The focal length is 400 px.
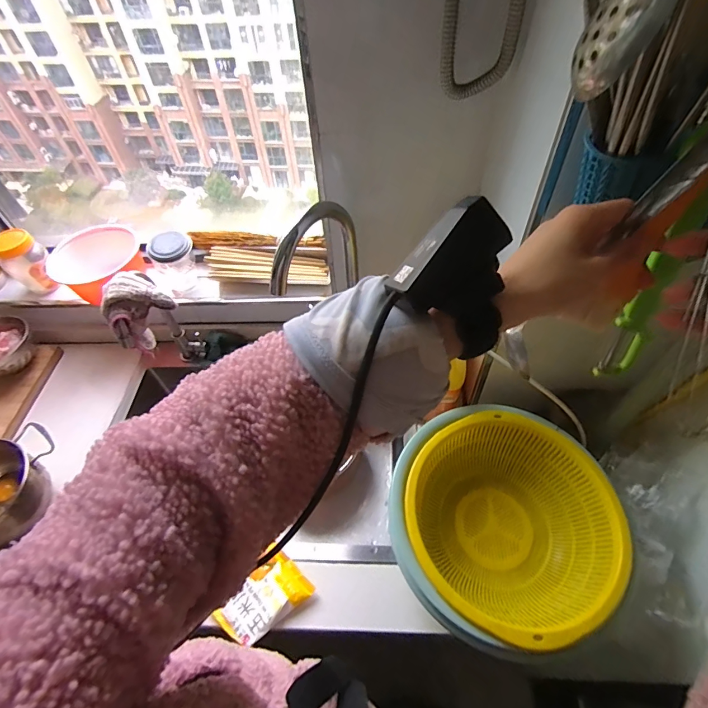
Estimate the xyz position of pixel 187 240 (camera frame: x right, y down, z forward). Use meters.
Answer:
(-0.326, -0.223, 0.793)

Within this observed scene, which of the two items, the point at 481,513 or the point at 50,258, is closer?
the point at 481,513

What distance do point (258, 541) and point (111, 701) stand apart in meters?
0.09

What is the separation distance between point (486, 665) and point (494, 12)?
1367mm

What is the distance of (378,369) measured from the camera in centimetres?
23.5

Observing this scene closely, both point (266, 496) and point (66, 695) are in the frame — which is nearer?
point (66, 695)

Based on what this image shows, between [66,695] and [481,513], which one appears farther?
[481,513]

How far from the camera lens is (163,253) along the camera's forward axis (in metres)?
0.78

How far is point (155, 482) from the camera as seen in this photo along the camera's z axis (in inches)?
8.32

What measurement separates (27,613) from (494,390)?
0.66m

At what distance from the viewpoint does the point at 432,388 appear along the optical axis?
0.817 ft

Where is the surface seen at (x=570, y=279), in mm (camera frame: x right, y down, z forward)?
(132, -45, 247)

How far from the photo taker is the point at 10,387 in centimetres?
81.1

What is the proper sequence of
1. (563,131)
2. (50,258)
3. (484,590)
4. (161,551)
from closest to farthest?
1. (161,551)
2. (563,131)
3. (484,590)
4. (50,258)

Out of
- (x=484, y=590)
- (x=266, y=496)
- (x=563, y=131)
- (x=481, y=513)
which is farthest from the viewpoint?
(x=481, y=513)

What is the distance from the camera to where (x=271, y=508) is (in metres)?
0.23

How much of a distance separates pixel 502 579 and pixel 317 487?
0.45m

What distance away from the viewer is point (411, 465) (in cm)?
55.8

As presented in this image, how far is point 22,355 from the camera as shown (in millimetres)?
808

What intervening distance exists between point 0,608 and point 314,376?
16.7 cm

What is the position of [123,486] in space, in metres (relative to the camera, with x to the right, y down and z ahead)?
(-0.112, 0.065, 0.198)

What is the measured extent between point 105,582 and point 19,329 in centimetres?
91.3

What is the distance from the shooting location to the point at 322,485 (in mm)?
257
